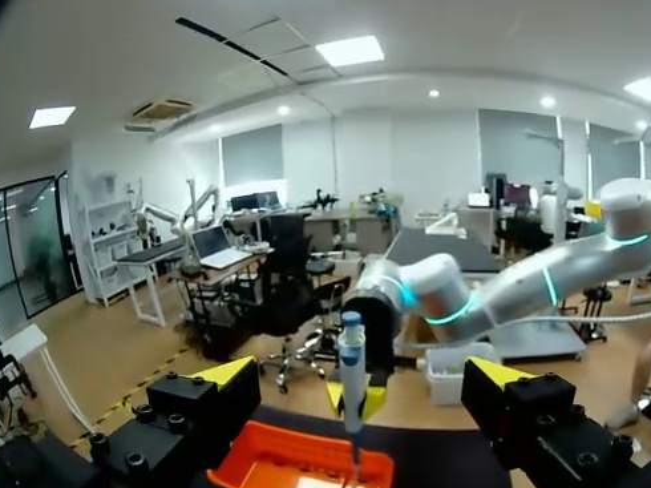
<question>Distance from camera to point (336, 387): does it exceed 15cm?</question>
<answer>Yep.</answer>
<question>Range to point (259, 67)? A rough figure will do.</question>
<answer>261cm.</answer>
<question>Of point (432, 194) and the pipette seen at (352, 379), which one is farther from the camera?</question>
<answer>Point (432, 194).</answer>
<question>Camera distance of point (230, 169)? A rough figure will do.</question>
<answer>600cm.</answer>
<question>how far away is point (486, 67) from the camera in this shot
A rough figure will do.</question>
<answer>244cm.</answer>
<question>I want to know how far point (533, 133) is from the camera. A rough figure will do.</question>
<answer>150cm.</answer>
